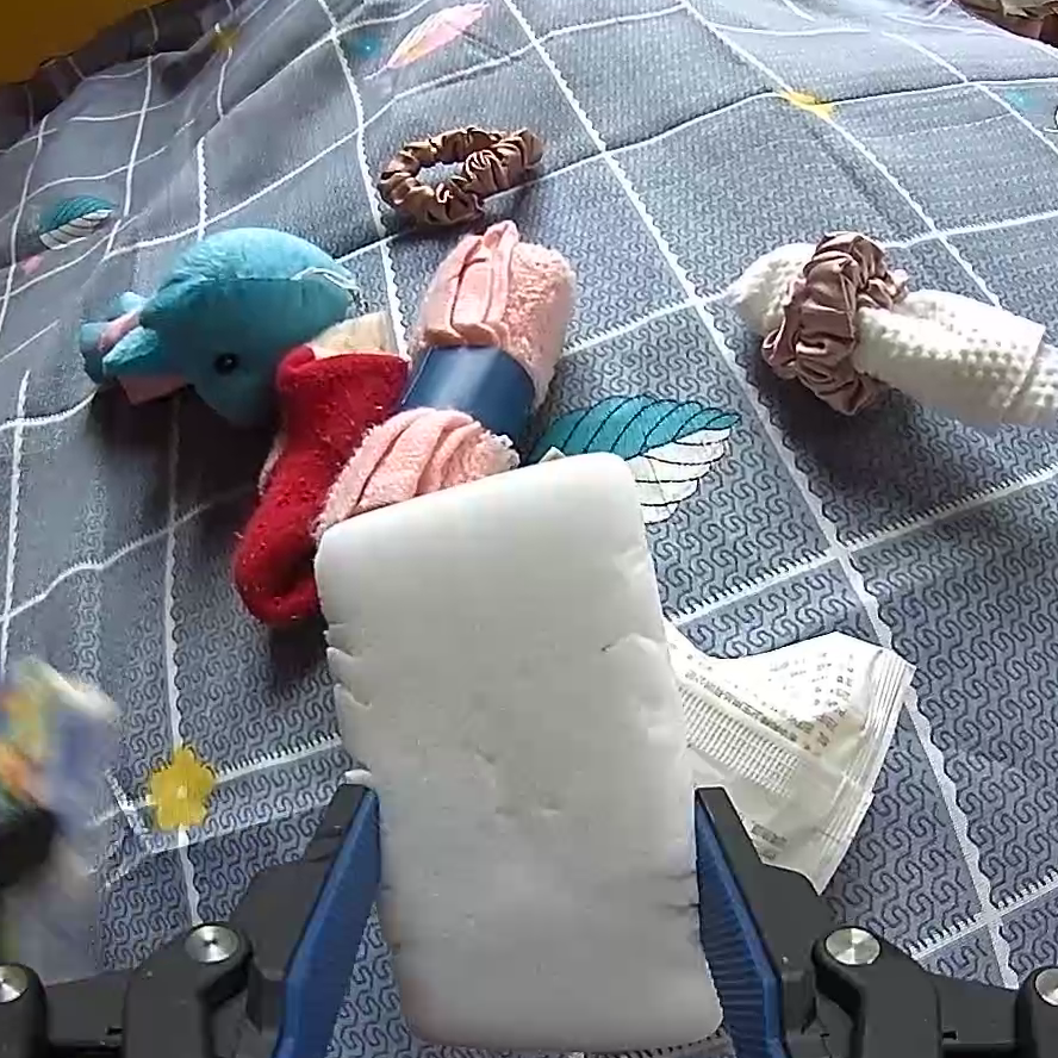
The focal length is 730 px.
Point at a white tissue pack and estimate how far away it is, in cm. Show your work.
Location: (510, 715)
Opposite edges: (381, 800), (685, 738)
Span in pixels = √((685 − 381)² + (800 − 738)²) = 310 px
Physical span ≈ 4.9 cm
Distance from the camera = focal length × physical span / span in pixels = 730 × 4.9 / 310 = 11.5 cm
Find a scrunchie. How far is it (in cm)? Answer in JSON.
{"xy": [490, 161], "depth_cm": 26.4}
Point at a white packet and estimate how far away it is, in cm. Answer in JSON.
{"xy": [795, 726], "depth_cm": 13.8}
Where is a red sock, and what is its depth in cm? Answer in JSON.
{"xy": [338, 398], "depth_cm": 21.8}
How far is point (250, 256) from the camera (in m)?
0.217
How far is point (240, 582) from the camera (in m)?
0.204
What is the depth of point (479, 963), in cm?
11.0
